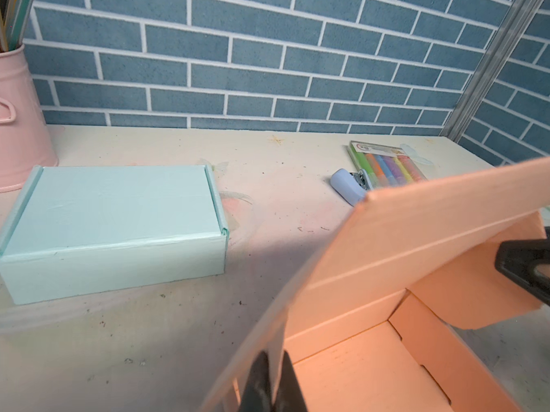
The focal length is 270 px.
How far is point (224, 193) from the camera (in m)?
0.338
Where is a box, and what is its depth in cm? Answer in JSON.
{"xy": [102, 229], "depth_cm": 20.5}
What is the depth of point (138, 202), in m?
0.235
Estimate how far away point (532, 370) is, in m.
0.229
